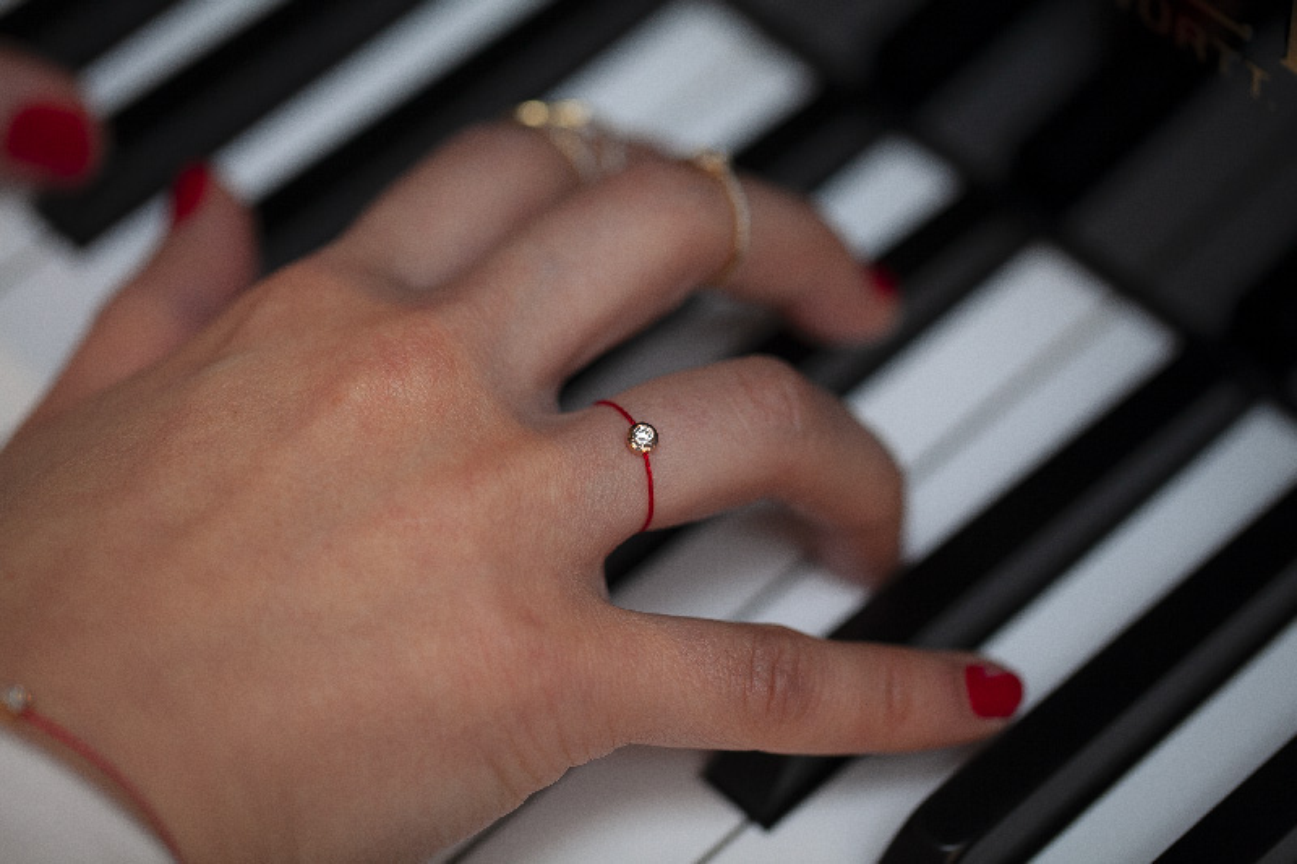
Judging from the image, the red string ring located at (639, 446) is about 17 millimeters long.
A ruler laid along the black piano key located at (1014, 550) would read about 91 millimeters.
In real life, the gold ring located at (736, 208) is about 18 millimeters long.
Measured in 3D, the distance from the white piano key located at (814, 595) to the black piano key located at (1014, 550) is 29 millimeters.
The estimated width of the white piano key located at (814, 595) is 19 millimeters.
